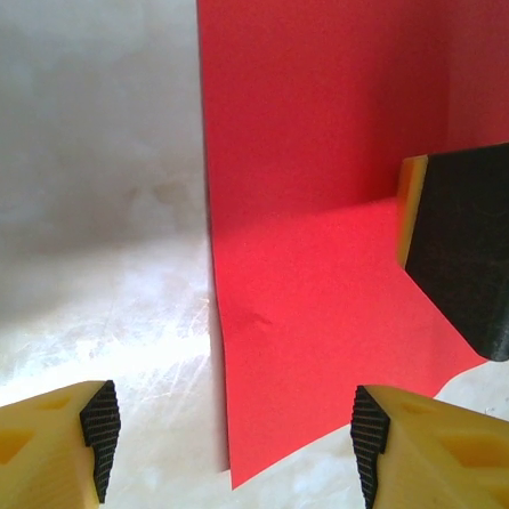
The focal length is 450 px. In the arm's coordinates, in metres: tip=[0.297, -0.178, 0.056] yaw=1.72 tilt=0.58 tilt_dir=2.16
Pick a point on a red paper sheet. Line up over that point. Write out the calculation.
Red paper sheet: at (345, 69)
Going straight down, the gripper lands at: (159, 330)
Error right in the image ≈ 0.063 m
Error up in the image ≈ 0.076 m
Image right, in the arm's axes = (cos(yaw), sin(yaw)) = (cos(1.72), sin(1.72)) = (-0.149, 0.989)
Image up, in the arm's axes = (-sin(yaw), cos(yaw)) = (-0.989, -0.149)
Move = error right × image right + error up × image up = 0.063 × (-0.149, 0.989) + 0.076 × (-0.989, -0.149) = (-0.085, 0.051) m
New position = tip + move = (0.297, -0.178) + (-0.085, 0.051) = (0.212, -0.127) m
Length of the move = √((-0.085)² + 0.051²) = 0.099 m
Lined up before moving (within 0.02 m)? 0.099 ≥ 0.02, so no
